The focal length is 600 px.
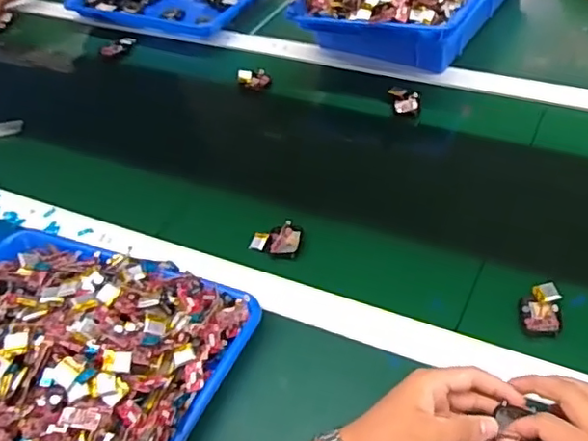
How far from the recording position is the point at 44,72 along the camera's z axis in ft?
4.66

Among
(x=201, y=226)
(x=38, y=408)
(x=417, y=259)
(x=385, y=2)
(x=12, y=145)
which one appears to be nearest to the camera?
(x=38, y=408)

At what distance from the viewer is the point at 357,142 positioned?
1.02 meters

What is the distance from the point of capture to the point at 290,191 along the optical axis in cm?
129.3

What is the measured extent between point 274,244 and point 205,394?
0.19m

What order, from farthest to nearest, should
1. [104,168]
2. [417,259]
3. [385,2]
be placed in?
1. [104,168]
2. [385,2]
3. [417,259]

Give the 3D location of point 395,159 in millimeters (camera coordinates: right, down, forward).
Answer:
(170, -100, 966)

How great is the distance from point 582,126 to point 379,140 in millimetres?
313

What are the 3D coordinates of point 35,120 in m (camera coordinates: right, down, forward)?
(-0.580, -0.226, 1.465)

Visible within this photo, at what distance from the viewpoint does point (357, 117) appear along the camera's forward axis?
0.98 meters

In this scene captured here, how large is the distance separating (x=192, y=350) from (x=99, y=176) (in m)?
0.50

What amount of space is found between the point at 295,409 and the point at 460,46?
0.57 meters

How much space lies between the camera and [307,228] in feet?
2.15

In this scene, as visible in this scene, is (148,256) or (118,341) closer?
(118,341)

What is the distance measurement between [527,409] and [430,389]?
0.248 feet

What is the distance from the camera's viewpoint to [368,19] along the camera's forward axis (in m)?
0.79

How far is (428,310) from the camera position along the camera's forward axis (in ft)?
1.91

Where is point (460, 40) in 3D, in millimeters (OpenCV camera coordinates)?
(239, -255, 828)

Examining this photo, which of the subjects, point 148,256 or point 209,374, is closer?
point 209,374

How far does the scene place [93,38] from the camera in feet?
3.81

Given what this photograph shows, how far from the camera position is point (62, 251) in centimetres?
66.9

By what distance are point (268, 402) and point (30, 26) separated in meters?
0.98
